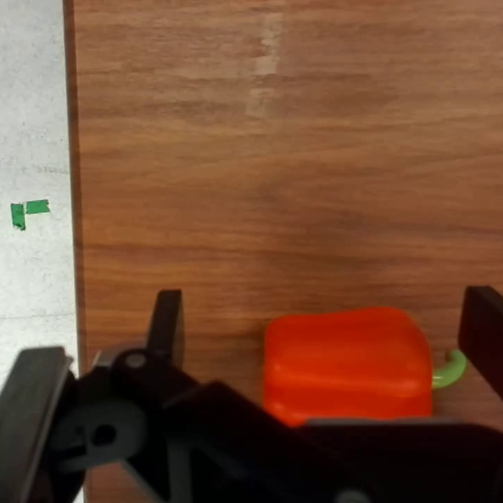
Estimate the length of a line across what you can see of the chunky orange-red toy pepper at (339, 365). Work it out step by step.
Actual size: about 5.7 cm
Edges: (262, 370), (432, 360)
Size in pixels = sqrt((432 - 262)^2 + (370 - 360)^2) = 170 px
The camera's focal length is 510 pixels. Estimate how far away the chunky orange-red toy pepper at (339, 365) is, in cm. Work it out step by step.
Distance from the camera = focal length * actual size / size in pixels = 510 * 5.7 / 170 = 17.1 cm
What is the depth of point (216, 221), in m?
0.20
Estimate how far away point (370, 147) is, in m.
0.20
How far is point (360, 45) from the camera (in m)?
0.20
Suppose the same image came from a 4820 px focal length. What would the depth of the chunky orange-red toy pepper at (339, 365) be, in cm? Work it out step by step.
Distance from the camera = focal length * actual size / size in pixels = 4820 * 5.7 / 170 = 161.6 cm
